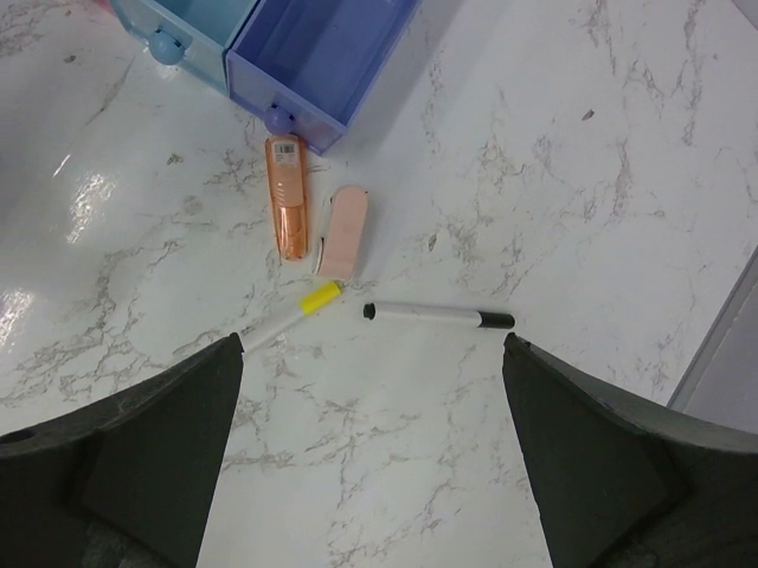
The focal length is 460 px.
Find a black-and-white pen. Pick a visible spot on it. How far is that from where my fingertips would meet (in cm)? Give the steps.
Where the fingertips would meet: pixel (370, 349), depth ≈ 14.9 cm
Black-and-white pen: pixel (471, 318), depth ≈ 35.8 cm
Forward = object depth − fingertip depth = 35.8 − 14.9 = 20.9 cm
Right of the fingertips ≈ 7.5 cm
Down from the fingertips ≈ 0.5 cm
Total distance = √(forward² + right² + down²) = √(20.9² + 7.5² + 0.5²) = 22.2 cm
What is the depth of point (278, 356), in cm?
33.4
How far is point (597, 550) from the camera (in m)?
0.09
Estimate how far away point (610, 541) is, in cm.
8.2
